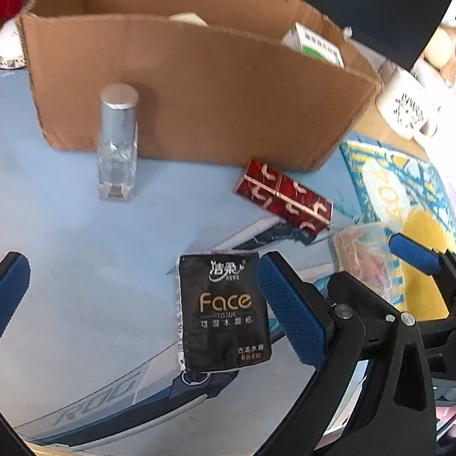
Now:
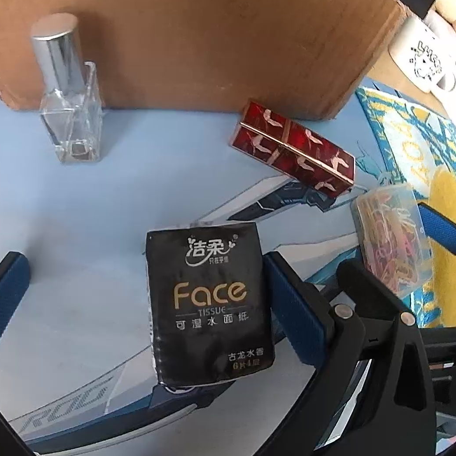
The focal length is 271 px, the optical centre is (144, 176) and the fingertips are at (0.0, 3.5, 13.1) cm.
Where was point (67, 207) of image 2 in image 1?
[105, 235]
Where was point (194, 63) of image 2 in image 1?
[214, 129]
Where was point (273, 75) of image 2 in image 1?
[271, 139]
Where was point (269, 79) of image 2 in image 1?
[269, 142]
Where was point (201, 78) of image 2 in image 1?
[217, 139]
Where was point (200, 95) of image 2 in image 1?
[214, 152]
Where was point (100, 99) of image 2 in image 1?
[136, 150]
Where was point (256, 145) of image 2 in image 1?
[254, 194]
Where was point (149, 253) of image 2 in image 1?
[181, 271]
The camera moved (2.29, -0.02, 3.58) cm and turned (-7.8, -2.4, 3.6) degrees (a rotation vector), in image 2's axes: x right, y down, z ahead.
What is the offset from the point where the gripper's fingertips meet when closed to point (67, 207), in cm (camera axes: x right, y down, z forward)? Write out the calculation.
Same point in image 1: (105, 235)
Lens distortion: small
Corrected for the turn = (105, 235) rotated by (7.8, 2.4, -3.6) degrees = (120, 199)
Parallax in x = 120 - 67 = 53 px
Pixels from centre = 120 - 144 = -24 px
Depth = (focal length * move right - pixels from centre * move ahead) / parallax = (271 * 2.29 - (-24) * 3.58) / 53 = (620.59 - (-85.92)) / 53 = 706.51 / 53 = 13.3 cm
Right of the camera = (x - centre x) * depth / focal length = (67 - 144) * 13.3 / 271 = -3.8 cm
Down from the camera = (y - centre y) * depth / focal length = (207 - 176) * 13.3 / 271 = 1.5 cm
From the fingertips = (right, down, depth) - fingertips = (-3.8, 1.5, 13.3) - (0.0, 3.5, 13.1) = (-3.8, -2.0, 0.2) cm
Would the fingertips close on that exact spot? maybe
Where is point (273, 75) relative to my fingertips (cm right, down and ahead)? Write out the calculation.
Same point in image 1: (271, 139)
Lens distortion: too large to triangulate
Depth ≈ 12.1 cm
Right of the camera ≈ 6.6 cm
Down from the camera ≈ -5.2 cm
From the fingertips = (right, down, depth) - fingertips = (6.6, -5.2, 12.1) - (0.0, 3.5, 13.1) = (6.6, -8.7, -1.0) cm
Would the fingertips close on that exact spot? no
